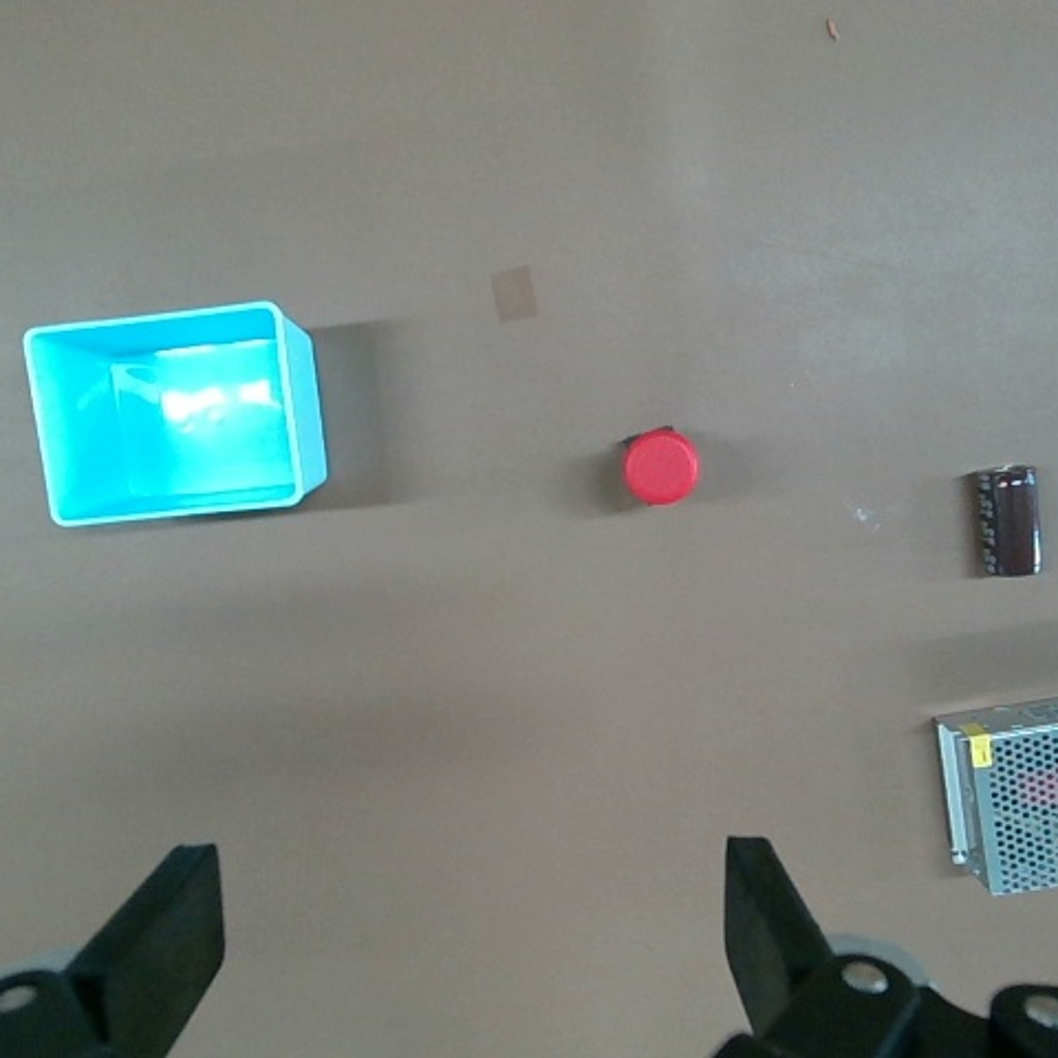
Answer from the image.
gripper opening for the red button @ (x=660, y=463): 3.7 cm.
